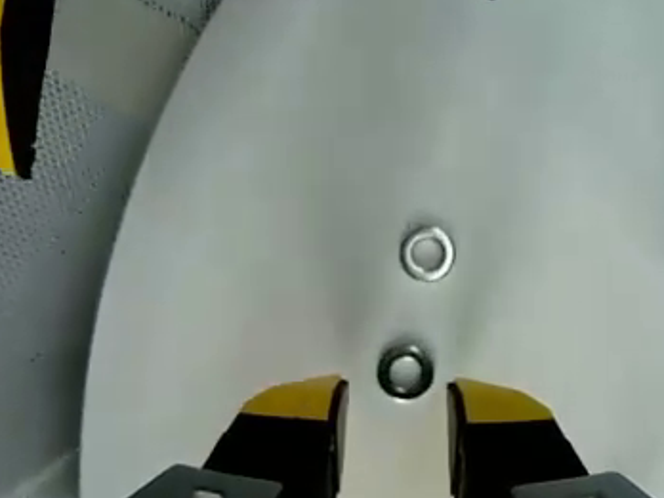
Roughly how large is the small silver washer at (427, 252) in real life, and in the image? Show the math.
True size ≈ 1.9 cm
Opposite edges: (427, 226), (427, 281)
Size in the image = 281 - 226 = 55 px
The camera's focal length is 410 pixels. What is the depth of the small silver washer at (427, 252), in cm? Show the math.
Distance from the camera = focal length · true size / size in the image = 410 · 1.9 / 55 = 14.2 cm
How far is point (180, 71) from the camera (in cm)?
16.9
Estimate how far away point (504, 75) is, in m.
0.158
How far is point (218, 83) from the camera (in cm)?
16.4
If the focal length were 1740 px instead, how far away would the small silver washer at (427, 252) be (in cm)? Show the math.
Distance from the camera = focal length · true size / size in the image = 1740 · 1.9 / 55 = 60.1 cm
